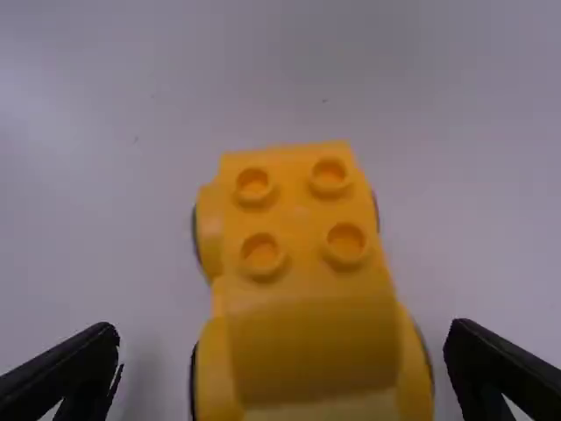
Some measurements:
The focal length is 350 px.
**What's the straight-line gap from fingertip to the small yellow plastic block at (310, 338)?
a: 1.1 centimetres b: 2.1 centimetres c: 0.6 centimetres**
b

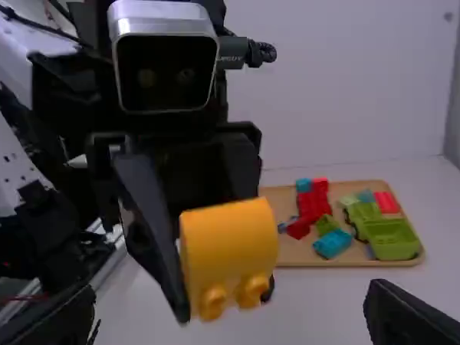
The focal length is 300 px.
**What's the straight-line gap from fingertip to the green vehicle at (392, 239)?
a: 44.8 centimetres b: 22.0 centimetres c: 10.7 centimetres d: 91.5 centimetres**
a

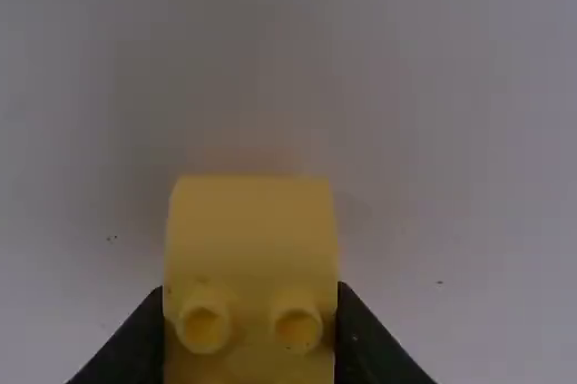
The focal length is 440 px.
**What's the straight-line gap from fingertip to the yellow lego block at (251, 288)?**
1.8 centimetres.

